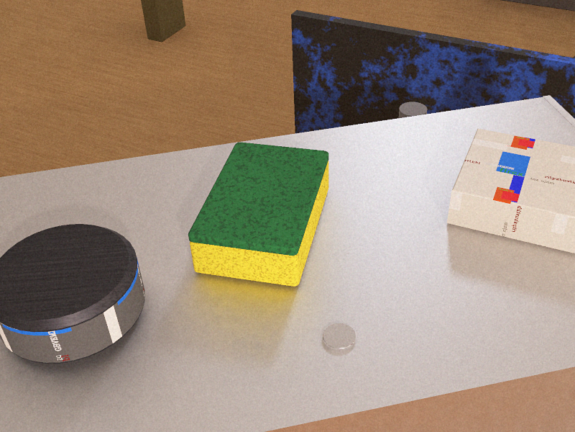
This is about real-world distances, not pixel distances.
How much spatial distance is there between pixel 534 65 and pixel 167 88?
2098 mm

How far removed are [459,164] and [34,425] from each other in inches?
13.20

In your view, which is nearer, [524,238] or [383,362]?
[383,362]

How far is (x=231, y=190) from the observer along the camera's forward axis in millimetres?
435

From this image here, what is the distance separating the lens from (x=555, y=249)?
428mm

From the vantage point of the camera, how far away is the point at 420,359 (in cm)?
36.5

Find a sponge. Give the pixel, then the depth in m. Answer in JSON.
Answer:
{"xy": [261, 214], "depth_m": 0.415}

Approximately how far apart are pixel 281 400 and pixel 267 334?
4.5 cm

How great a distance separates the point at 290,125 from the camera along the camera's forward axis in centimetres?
259.5

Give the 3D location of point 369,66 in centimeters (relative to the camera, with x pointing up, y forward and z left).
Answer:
(24.5, 110.8, -13.5)

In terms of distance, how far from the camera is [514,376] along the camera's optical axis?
13.95 inches

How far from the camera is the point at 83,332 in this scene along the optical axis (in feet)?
1.173

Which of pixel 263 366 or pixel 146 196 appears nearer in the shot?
pixel 263 366

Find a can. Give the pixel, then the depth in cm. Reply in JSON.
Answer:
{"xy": [68, 293], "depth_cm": 36.4}

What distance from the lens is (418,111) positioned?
0.730 m

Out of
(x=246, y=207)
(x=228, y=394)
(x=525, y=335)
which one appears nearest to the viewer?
(x=228, y=394)

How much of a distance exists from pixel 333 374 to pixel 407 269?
3.64 inches

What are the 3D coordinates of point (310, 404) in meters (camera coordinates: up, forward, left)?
(-0.096, 0.346, -0.012)

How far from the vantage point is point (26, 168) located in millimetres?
2437
